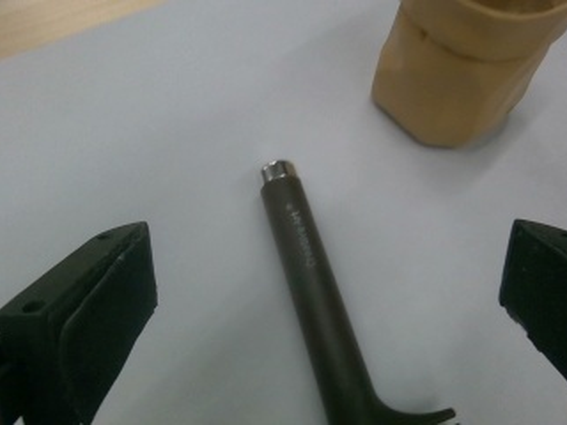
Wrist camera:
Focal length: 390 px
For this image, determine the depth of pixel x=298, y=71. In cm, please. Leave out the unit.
23.3

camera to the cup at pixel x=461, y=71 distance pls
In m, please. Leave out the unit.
0.163

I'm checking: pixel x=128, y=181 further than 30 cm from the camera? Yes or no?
No

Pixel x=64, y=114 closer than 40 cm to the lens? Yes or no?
Yes

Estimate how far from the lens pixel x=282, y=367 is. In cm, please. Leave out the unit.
14.6

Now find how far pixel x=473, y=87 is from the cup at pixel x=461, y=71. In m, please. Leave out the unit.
0.011

